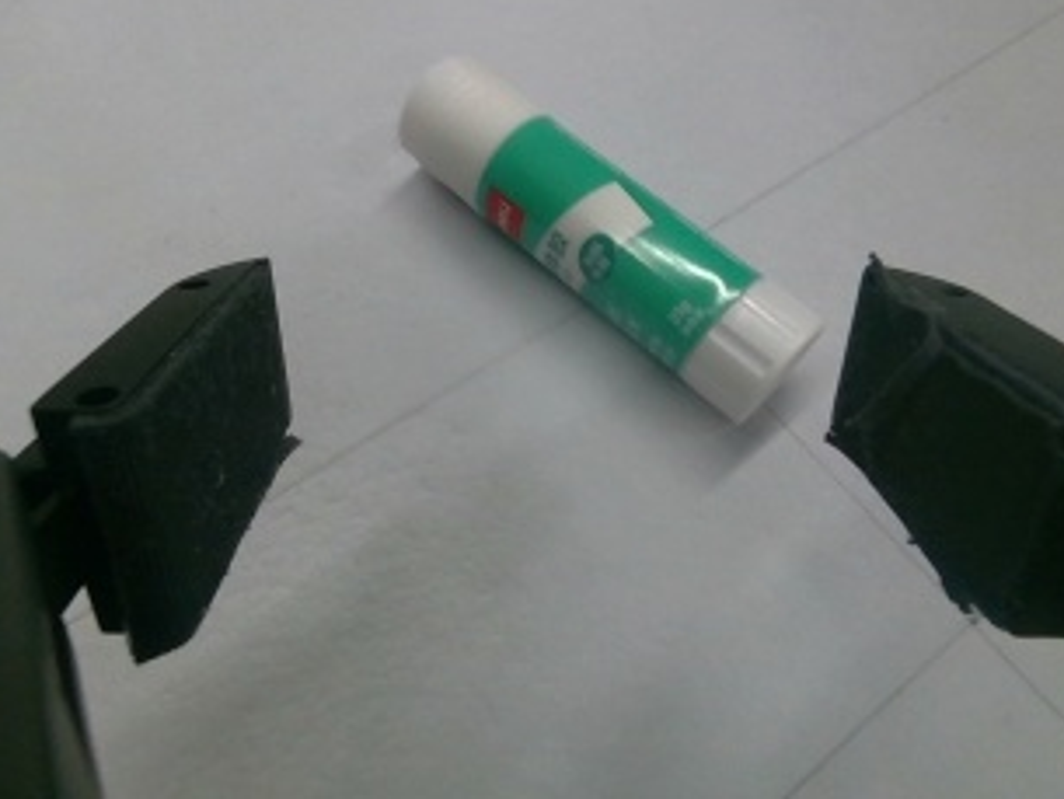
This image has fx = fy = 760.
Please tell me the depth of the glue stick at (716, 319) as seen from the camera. 13.6 cm
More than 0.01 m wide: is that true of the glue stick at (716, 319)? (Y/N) Y
